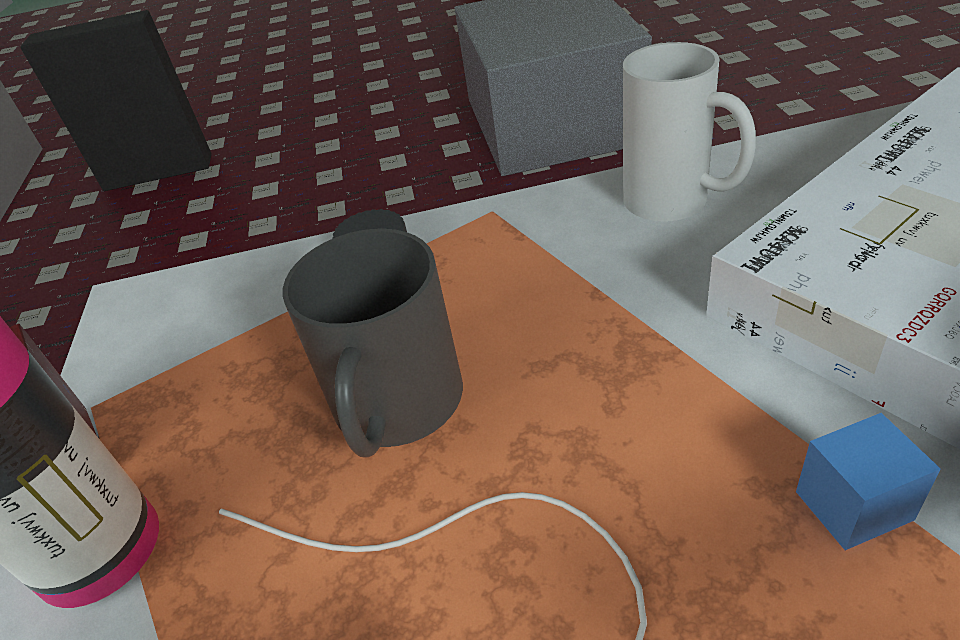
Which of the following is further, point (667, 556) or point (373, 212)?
point (373, 212)

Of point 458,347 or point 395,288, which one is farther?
point 458,347

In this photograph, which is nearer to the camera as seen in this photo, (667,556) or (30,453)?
(30,453)

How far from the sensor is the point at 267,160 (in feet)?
7.760

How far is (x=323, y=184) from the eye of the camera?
2.196 m

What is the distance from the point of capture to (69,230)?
7.232ft

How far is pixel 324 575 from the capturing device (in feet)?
1.214

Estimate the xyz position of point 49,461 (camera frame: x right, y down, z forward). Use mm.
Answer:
(-198, 65, 326)

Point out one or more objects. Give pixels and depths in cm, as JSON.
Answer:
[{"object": "mug", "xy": [675, 130], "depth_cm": 50.5}]

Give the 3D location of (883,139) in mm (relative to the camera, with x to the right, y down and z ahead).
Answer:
(289, -129, 508)

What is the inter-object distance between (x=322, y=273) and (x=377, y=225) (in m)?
0.154

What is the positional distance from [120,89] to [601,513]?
2276mm

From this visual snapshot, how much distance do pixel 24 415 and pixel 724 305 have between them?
38.9cm

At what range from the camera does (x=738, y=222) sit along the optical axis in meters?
0.544

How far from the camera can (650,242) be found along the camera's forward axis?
54.1 cm

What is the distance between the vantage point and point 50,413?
12.86 inches

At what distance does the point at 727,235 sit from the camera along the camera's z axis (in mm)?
535

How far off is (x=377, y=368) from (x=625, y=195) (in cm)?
28.7
